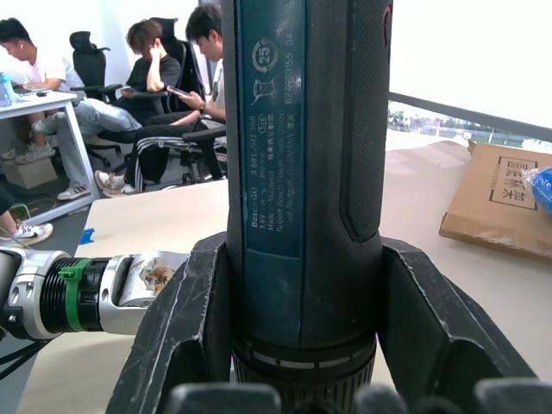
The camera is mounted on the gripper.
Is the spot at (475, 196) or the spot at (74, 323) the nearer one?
The spot at (74, 323)

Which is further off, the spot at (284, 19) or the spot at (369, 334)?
The spot at (369, 334)

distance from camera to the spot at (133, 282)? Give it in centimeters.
26.4 centimetres

